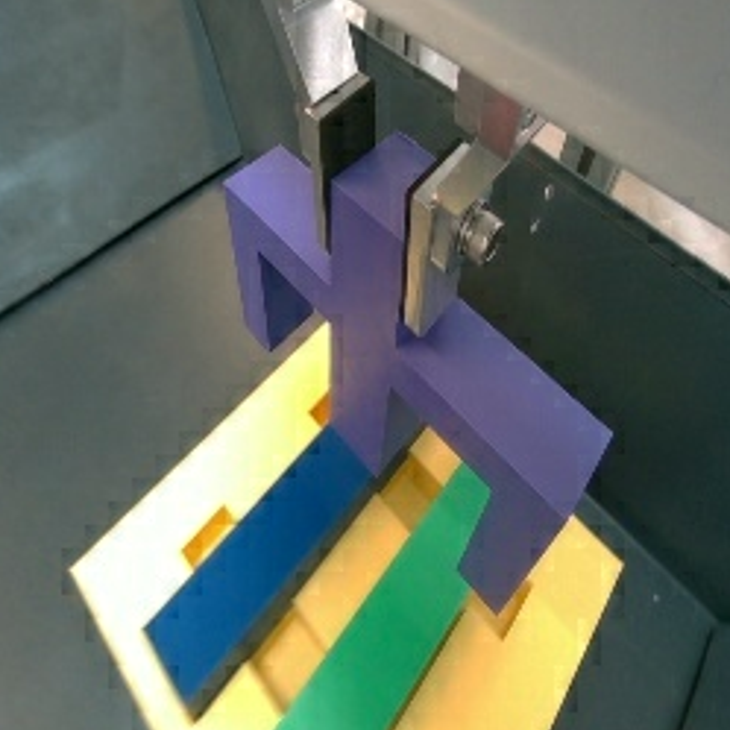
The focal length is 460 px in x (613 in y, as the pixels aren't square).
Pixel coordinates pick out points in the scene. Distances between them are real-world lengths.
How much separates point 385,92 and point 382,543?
264 mm

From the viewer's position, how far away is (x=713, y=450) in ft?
0.95

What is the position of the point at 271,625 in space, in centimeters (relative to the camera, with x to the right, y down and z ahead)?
(-5.0, 10.5, 24.5)

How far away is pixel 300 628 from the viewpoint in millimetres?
271

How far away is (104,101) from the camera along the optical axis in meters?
0.44

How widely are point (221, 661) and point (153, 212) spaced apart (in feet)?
1.22

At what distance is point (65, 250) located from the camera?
420 millimetres

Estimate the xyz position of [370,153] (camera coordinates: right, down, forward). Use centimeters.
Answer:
(0.2, -4.9, 14.0)

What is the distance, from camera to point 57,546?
312 millimetres

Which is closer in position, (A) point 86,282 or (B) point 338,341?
(B) point 338,341

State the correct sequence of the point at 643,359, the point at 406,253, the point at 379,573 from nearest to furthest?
1. the point at 406,253
2. the point at 379,573
3. the point at 643,359

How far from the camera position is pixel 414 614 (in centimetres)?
23.0

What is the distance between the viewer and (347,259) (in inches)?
5.62

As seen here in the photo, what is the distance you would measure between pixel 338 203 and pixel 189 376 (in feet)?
0.94

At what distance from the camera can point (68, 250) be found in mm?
422

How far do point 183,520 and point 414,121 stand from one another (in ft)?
0.90

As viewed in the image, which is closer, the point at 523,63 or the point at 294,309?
the point at 523,63

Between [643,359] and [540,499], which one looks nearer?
[540,499]

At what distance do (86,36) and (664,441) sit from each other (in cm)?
55.8

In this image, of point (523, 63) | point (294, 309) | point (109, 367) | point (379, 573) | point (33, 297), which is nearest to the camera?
point (523, 63)

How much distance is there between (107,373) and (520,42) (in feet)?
1.29

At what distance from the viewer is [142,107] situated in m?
0.46

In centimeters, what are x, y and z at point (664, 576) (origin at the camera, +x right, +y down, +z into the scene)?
(21.6, 11.4, 33.1)
